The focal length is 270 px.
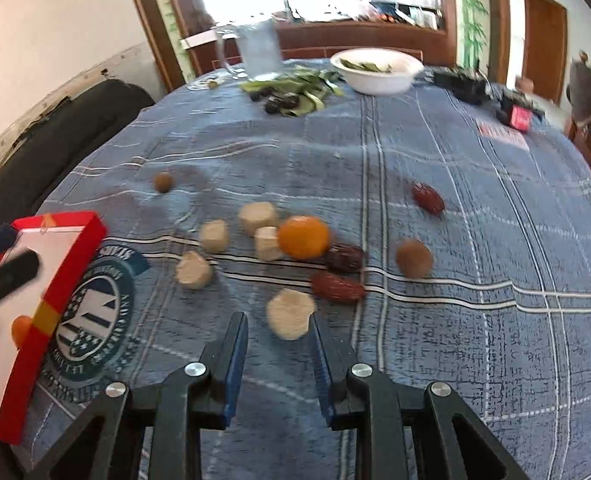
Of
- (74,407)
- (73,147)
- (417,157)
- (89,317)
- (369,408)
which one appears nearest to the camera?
(369,408)

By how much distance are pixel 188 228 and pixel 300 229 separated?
104 millimetres

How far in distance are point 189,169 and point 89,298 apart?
0.579ft

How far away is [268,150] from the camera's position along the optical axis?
0.902 ft

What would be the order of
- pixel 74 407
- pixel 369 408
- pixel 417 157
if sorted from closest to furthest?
pixel 369 408 → pixel 74 407 → pixel 417 157

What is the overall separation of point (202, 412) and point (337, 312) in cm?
10.4

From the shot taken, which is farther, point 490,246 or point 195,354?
point 490,246

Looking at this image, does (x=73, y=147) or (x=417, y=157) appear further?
(x=73, y=147)

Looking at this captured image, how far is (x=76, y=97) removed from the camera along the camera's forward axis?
0.875 m

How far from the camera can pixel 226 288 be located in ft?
0.564

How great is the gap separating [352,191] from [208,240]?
12.4 centimetres

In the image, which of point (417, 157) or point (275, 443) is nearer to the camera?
point (275, 443)

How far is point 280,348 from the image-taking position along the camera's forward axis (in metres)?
0.140

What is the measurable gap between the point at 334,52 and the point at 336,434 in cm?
116.9

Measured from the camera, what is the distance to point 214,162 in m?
0.279

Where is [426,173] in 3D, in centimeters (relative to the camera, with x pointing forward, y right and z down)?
(22.3, 12.4, -6.3)

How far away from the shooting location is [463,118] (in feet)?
0.983

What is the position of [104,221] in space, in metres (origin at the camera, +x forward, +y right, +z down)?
(0.251, -0.221, -0.025)

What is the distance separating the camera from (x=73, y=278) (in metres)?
0.188

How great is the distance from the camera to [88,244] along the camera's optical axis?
0.209 metres

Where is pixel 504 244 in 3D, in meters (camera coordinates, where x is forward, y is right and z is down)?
(0.162, 0.166, 0.001)

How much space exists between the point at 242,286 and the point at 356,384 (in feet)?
0.377

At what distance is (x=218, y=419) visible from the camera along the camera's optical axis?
5.9 cm
